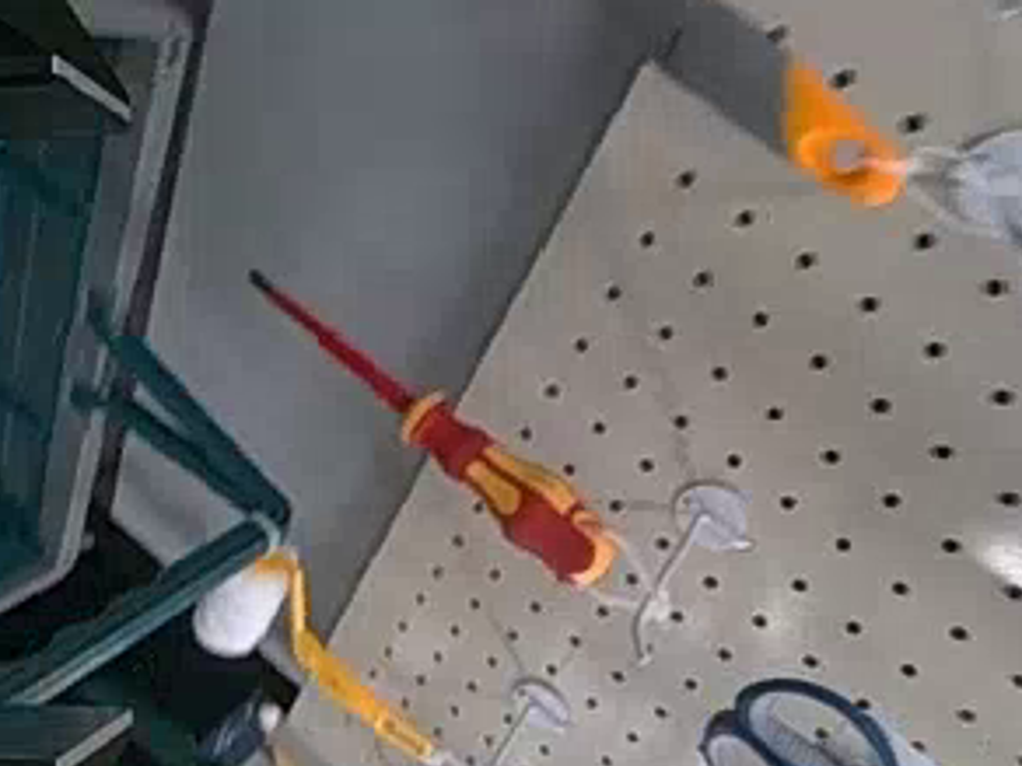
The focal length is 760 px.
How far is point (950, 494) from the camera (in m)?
0.30
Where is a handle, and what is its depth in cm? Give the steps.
Location: (547, 526)
Edge pixels: (422, 399), (600, 572)
Size in pixels = sqrt((600 - 422)^2 + (572 - 399)^2) = 248 px
Actual size ≈ 9.8 cm
Distance = focal length * actual size / size in pixels = 760 * 9.8 / 248 = 30.0 cm
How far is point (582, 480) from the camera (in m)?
0.38
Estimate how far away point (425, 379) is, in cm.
45.1
